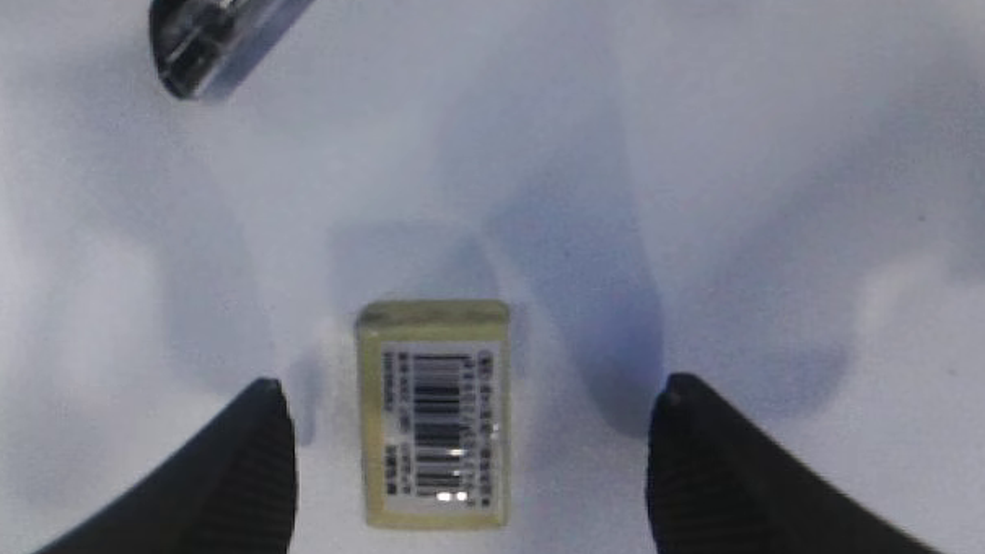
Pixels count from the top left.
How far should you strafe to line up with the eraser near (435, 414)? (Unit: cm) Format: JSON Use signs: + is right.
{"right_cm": -0.5}
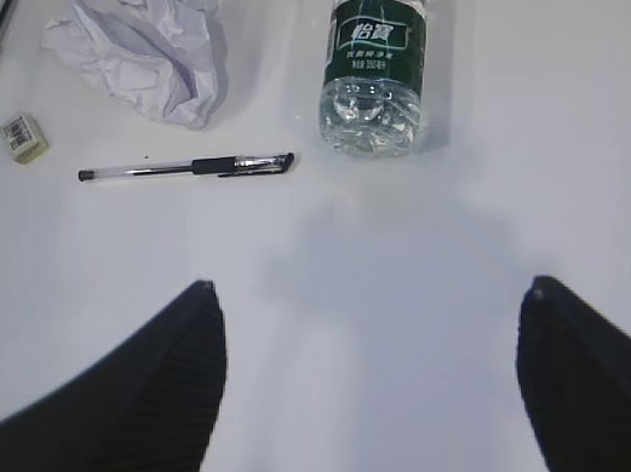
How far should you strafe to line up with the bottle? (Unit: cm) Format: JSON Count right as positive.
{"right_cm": 0.8}
